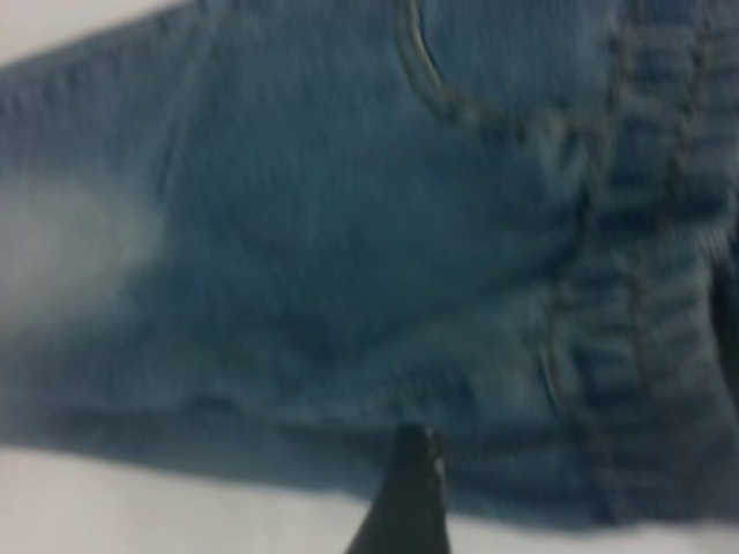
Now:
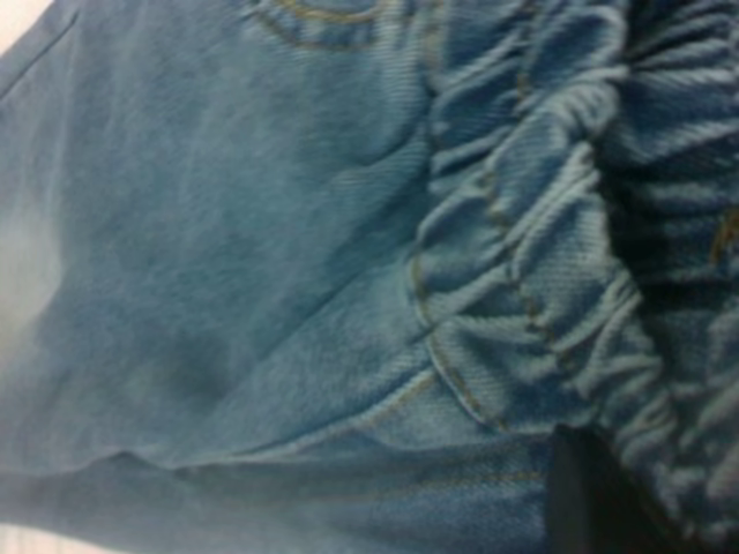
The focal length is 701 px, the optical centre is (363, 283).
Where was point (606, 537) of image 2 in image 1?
on the gripper
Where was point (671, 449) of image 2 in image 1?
on the gripper
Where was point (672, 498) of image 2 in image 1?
on the gripper
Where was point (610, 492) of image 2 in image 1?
on the gripper
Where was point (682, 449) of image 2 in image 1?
on the gripper
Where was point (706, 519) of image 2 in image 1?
on the gripper
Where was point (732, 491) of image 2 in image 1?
on the gripper
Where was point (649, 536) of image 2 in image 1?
on the gripper
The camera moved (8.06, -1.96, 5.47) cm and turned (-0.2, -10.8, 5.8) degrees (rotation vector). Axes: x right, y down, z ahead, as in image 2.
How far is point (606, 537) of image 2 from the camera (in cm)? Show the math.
Same point in image 1: it moves with the camera, so can't triangulate
Estimated depth ≈ 8.8 cm
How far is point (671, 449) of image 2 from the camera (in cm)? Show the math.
Same point in image 1: it moves with the camera, so can't triangulate
Estimated depth ≈ 11.6 cm
